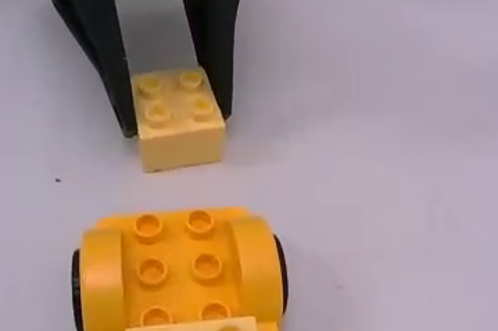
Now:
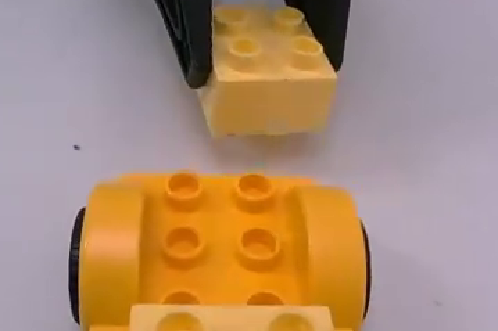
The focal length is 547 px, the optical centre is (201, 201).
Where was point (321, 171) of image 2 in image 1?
[251, 187]
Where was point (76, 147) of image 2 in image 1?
[54, 183]
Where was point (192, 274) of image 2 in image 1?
[161, 294]
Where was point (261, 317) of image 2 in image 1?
[210, 330]
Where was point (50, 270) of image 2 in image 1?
[49, 291]
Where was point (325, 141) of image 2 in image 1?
[254, 161]
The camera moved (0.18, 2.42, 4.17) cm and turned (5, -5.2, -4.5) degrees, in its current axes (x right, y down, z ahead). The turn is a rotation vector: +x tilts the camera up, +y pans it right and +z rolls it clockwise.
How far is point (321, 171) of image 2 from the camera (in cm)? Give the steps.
In image 1: (251, 187)
Lens distortion: small
With the camera's turn undone = (251, 187) rotated by (-5, 5.2, 4.5) degrees = (301, 241)
Disparity in y = 241 - 171 = 70 px
Pixels from centre = 241 - 201 = 40 px
Depth = (focal length · move down - pixels from centre · move ahead) / disparity = (547 · 2.42 - 40 · 4.17) / 70 = (1323.74 - 166.8) / 70 = 1156.94 / 70 = 16.5 cm
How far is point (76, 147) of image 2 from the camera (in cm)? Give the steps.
In image 1: (54, 183)
Lens distortion: small
With the camera's turn undone = (54, 183) rotated by (-5, 5.2, 4.5) degrees = (106, 221)
Disparity in y = 221 - 147 = 74 px
Pixels from centre = 221 - 201 = 20 px
Depth = (focal length · move down - pixels from centre · move ahead) / disparity = (547 · 2.42 - 20 · 4.17) / 74 = (1323.74 - 83.4) / 74 = 1240.34 / 74 = 16.8 cm
